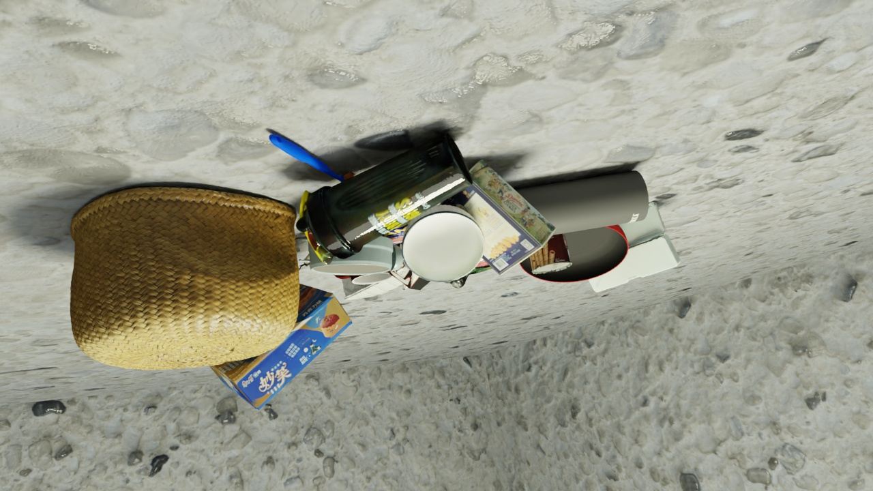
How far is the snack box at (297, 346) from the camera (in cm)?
103.8
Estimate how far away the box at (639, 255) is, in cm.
126.1
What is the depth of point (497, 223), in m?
0.89
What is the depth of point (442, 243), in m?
0.87
